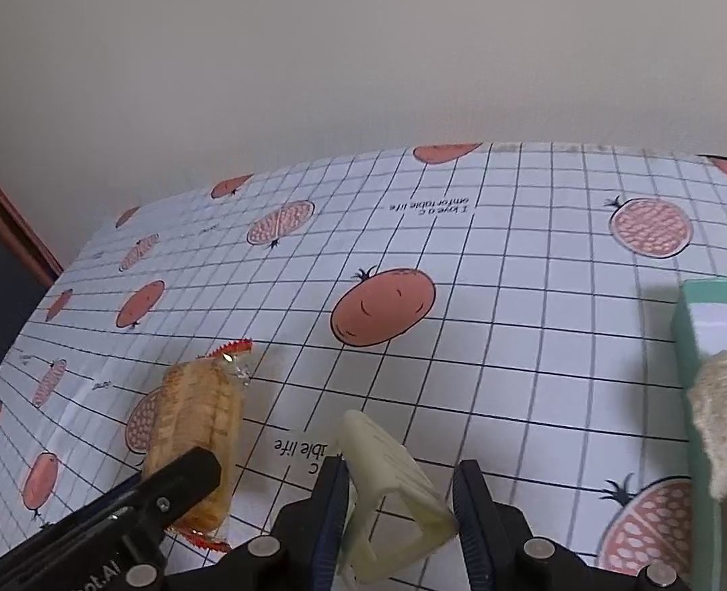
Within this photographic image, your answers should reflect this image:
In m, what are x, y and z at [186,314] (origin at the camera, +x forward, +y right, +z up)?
(0.351, -0.159, -0.012)

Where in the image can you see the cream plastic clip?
(389, 506)

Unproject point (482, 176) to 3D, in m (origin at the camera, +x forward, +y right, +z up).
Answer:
(0.338, 0.100, 0.105)

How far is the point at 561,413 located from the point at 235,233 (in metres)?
0.356

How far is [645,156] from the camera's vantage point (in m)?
0.293

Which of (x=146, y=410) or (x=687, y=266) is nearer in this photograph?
(x=687, y=266)

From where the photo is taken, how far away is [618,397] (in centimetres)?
16.9

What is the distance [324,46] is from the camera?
0.402 meters

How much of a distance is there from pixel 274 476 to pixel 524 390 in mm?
140

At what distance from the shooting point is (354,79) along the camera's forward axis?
41.7 centimetres

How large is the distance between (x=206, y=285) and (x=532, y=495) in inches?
12.78

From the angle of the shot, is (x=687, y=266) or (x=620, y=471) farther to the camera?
(x=687, y=266)

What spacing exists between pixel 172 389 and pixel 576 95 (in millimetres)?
407

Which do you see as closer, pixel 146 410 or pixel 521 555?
pixel 521 555

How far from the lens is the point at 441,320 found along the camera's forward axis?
242 millimetres

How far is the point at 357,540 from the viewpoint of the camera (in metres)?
0.102

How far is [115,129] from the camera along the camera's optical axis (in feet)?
2.013

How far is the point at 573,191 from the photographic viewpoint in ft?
0.941
